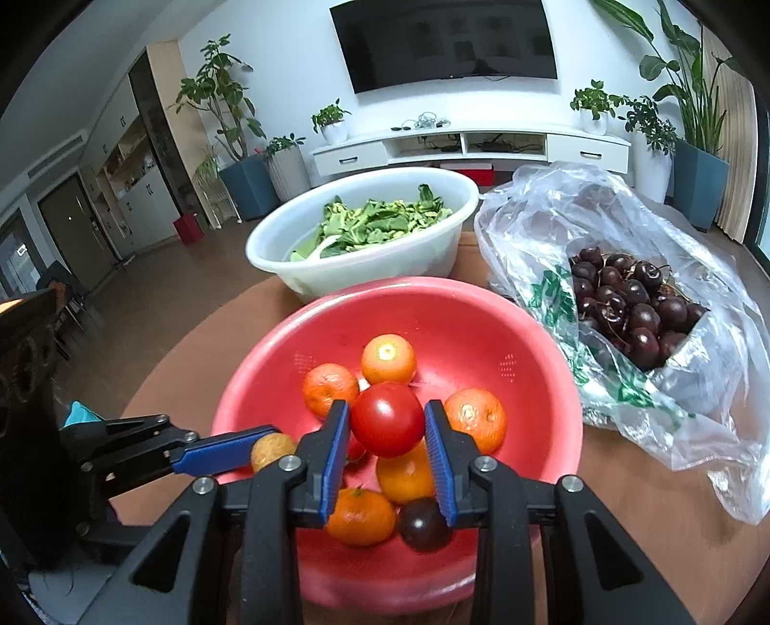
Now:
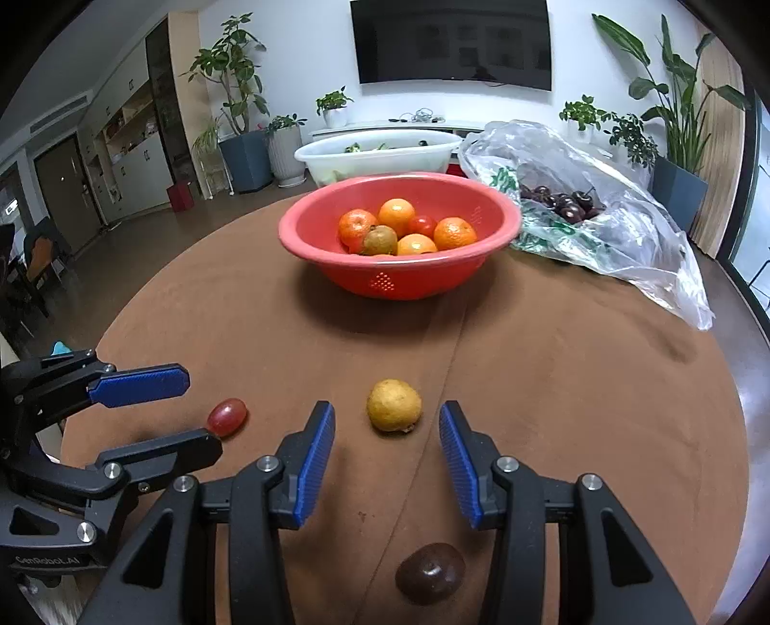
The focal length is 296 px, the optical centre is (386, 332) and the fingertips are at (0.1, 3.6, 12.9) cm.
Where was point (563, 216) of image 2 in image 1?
[633, 350]
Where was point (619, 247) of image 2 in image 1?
[703, 407]
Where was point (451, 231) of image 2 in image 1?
[466, 417]
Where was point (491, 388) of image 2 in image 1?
out of view
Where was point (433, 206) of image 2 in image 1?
[441, 336]
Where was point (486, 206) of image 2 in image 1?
[523, 358]
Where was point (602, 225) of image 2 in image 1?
[688, 371]
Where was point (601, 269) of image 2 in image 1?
[679, 463]
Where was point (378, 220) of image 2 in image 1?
[363, 374]
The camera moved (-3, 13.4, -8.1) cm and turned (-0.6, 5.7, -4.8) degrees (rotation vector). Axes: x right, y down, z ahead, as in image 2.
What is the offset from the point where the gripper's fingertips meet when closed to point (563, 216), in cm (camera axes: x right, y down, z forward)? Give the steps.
In image 1: (633, 350)
Lens distortion: too large to triangulate
Depth by eye ≈ 23.8 cm
Right of the camera ≈ 17.5 cm
Down from the camera ≈ -11.5 cm
From the fingertips = (right, down, depth) − fingertips = (17.5, -11.5, 23.8) − (0.1, 3.6, 12.9) = (17.4, -15.1, 10.9) cm
Between the fingers? no
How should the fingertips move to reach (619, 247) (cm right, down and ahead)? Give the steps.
In image 1: (703, 407)
Lens distortion: too large to triangulate
Depth by eye ≈ 20.1 cm
Right of the camera ≈ 21.5 cm
Down from the camera ≈ -7.9 cm
From the fingertips = (right, down, depth) − fingertips = (21.5, -7.9, 20.1) − (0.1, 3.6, 12.9) = (21.4, -11.5, 7.2) cm
Between the fingers? no
